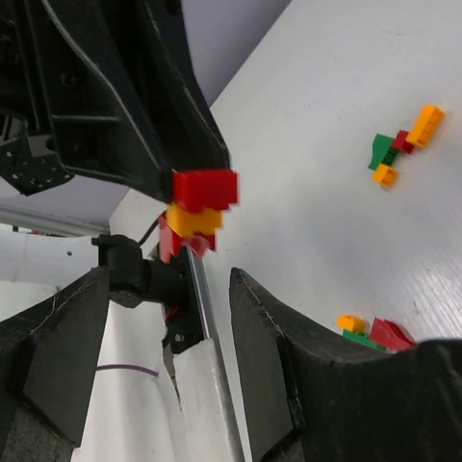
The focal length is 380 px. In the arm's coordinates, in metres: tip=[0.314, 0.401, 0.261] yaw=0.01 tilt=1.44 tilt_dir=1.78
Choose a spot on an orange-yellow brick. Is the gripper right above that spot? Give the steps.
Orange-yellow brick: pixel (421, 134)
Spot straight below the gripper: (455, 338)
Offset right in the image ≈ 0.029 m, after correcting for the viewing angle (in raw pixels, the point is left of the landing spot)
Offset up in the image ≈ 0.159 m
Image right, in the arm's axes = (cos(yaw), sin(yaw)) = (cos(0.01), sin(0.01)) = (1.000, 0.010)
Image up, in the arm's axes = (-sin(yaw), cos(yaw)) = (-0.010, 1.000)
Move = offset right · image right + offset up · image up = 0.029 · (1.000, 0.010) + 0.159 · (-0.010, 1.000) = (0.027, 0.159) m
Goal = tip + move = (0.314, 0.401) + (0.027, 0.159) = (0.341, 0.560) m
Distance to move = √(0.027² + 0.159²) = 0.161 m
Lined up (within 0.02 m)? 0.161 ≥ 0.02, so no
